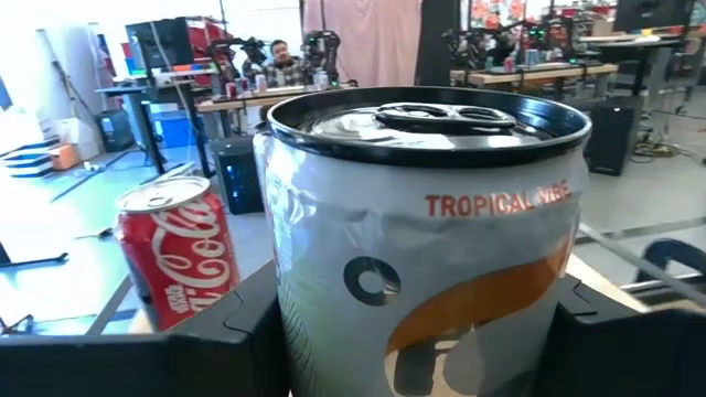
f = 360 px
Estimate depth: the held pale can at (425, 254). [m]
0.054 metres
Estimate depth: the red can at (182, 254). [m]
0.212 metres
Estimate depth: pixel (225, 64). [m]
3.227 metres
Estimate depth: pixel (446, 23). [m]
3.956 metres
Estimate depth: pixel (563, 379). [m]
0.069 metres
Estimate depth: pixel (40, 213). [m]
3.202 metres
